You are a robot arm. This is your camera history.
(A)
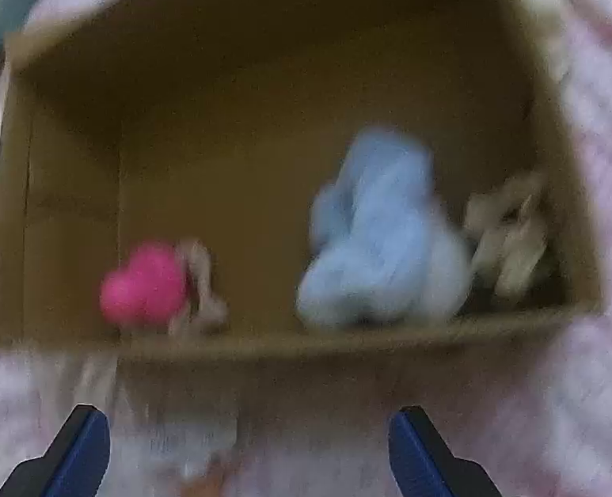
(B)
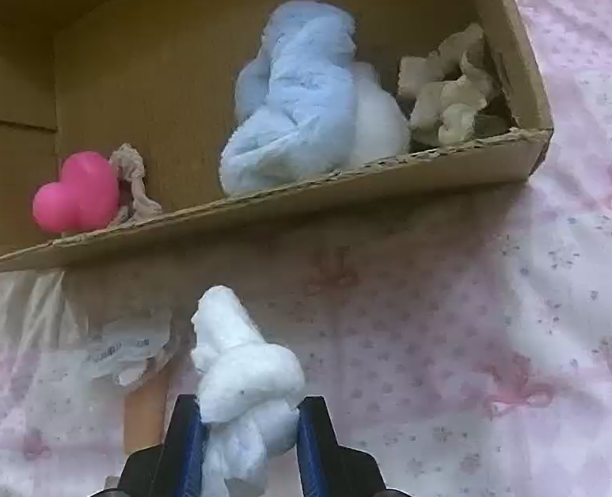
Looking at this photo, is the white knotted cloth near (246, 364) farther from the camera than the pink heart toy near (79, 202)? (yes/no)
no
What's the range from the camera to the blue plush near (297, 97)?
6.4 inches
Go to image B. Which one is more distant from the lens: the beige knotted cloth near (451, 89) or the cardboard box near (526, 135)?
the beige knotted cloth
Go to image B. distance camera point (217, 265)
9.0 inches
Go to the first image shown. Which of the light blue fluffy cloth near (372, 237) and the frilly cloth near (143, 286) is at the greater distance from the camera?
the frilly cloth
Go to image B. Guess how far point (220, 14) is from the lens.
9.6 inches
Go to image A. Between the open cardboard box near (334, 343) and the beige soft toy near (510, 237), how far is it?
3.6 inches
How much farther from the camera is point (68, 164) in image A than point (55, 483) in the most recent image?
2.7 inches
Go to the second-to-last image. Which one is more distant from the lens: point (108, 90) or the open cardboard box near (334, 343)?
point (108, 90)
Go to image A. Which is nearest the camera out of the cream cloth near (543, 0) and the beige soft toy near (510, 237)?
the beige soft toy
